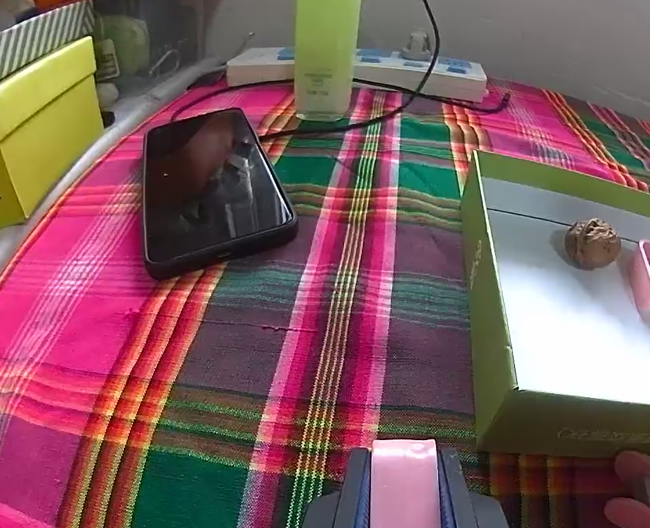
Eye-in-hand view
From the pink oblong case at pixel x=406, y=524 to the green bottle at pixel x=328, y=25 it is 29.9 cm.
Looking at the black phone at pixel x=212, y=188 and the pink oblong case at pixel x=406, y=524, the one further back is the black phone.
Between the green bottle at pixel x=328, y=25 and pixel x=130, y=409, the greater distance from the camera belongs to the green bottle at pixel x=328, y=25.
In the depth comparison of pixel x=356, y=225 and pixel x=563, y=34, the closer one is pixel x=356, y=225.
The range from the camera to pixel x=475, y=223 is 17.0 cm.
